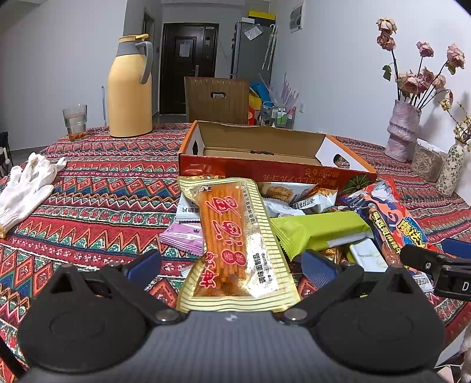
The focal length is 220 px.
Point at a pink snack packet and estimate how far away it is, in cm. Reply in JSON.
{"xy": [185, 237], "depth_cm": 23.2}
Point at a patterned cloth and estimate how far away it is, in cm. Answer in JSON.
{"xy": [115, 196], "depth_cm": 30.9}
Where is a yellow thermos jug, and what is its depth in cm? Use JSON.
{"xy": [129, 77], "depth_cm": 48.9}
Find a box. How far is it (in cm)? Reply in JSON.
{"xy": [272, 148], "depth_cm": 51.6}
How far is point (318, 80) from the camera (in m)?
1.54
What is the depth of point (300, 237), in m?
0.20
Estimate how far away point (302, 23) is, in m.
1.63
